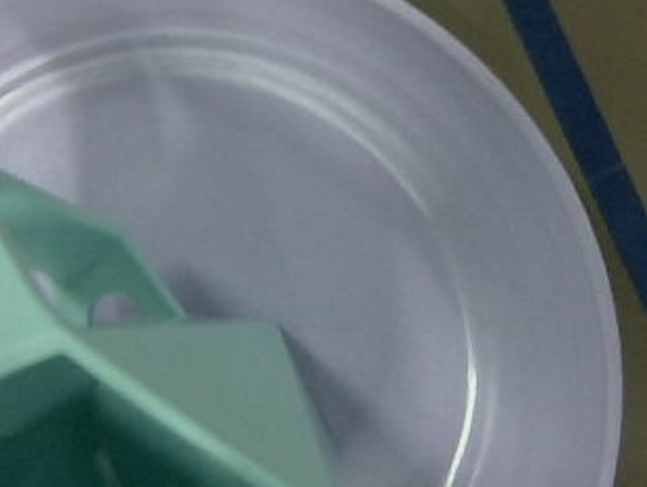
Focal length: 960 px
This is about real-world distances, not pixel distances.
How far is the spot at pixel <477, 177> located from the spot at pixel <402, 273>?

3 cm

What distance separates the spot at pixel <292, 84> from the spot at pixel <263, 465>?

11 cm

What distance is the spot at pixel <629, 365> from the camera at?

23 cm

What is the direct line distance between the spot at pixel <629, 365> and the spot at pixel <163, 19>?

14 cm

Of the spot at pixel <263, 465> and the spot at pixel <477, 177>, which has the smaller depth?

the spot at pixel <263, 465>

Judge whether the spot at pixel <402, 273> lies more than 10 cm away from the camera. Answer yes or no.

yes

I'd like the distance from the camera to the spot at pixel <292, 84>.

22 cm

